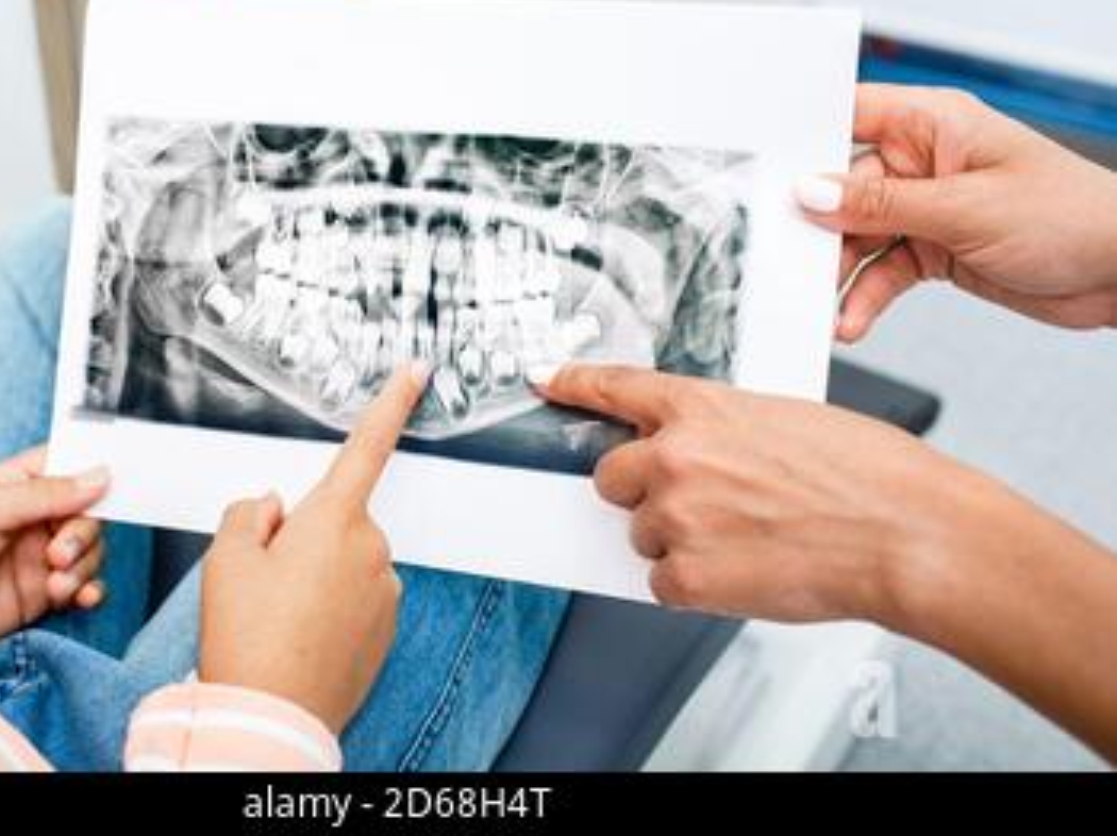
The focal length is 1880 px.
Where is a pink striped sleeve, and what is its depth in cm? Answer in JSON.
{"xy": [228, 732], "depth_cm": 60.9}
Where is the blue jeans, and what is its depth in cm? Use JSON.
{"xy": [135, 649], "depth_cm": 72.3}
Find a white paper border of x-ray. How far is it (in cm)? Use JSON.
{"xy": [464, 94], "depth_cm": 73.0}
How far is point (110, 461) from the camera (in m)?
0.747
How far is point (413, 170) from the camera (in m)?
0.742
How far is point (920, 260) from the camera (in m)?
0.759
